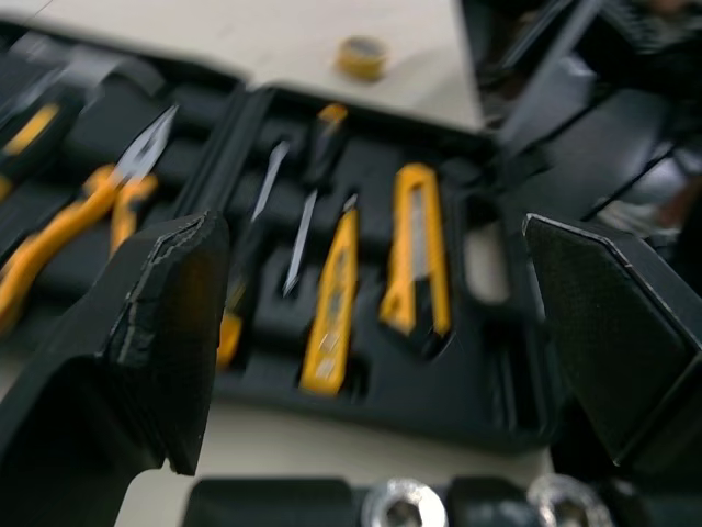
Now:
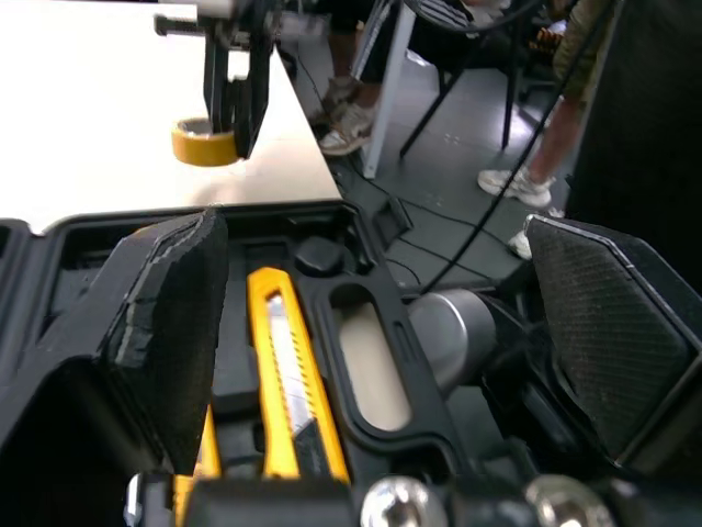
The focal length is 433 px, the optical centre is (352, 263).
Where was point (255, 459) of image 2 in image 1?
[383, 284]
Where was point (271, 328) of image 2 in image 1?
[410, 208]
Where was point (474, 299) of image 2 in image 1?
hidden
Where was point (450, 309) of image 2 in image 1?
hidden
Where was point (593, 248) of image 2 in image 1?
on the gripper
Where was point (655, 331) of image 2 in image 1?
on the gripper
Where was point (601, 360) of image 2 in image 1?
on the gripper
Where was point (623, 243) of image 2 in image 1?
on the gripper
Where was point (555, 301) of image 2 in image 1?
on the gripper
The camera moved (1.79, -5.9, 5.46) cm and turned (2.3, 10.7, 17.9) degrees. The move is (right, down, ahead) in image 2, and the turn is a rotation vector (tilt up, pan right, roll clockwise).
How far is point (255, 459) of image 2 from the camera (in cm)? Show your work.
Same point in image 1: (383, 284)
Lens distortion: small
With the camera's turn undone = (383, 284) rotated by (-2.3, -10.7, -17.9) degrees = (311, 303)
Shift in y = 303 - 459 = -156 px
Pixels from centre = 303 - 263 = 40 px
Depth = (focal length * move down - pixels from centre * move ahead) / shift = (433 * (-5.9) - 40 * 5.46) / (-156) = (-2554.7 - 218.4) / (-156) = -2773.1 / (-156) = 17.8 cm
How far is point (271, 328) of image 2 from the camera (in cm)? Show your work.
Same point in image 1: (410, 208)
Lens distortion: small
With the camera's turn undone = (410, 208) rotated by (-2.3, -10.7, -17.9) degrees = (313, 223)
Shift in y = 223 - 328 = -105 px
Pixels from centre = 223 - 263 = -40 px
Depth = (focal length * move down - pixels from centre * move ahead) / shift = (433 * (-5.9) - (-40) * 5.46) / (-105) = (-2554.7 - (-218.4)) / (-105) = -2336.3 / (-105) = 22.3 cm
